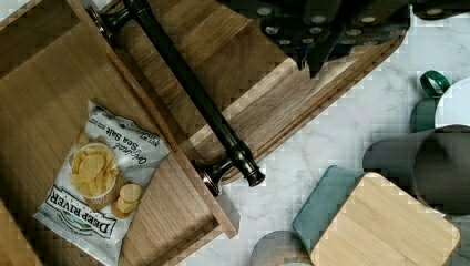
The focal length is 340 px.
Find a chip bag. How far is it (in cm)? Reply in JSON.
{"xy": [116, 154], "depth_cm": 42.8}
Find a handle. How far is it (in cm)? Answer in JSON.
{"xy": [431, 74], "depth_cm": 45.5}
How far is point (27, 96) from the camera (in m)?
0.483
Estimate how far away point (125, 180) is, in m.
0.440
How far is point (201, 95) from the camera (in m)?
0.425
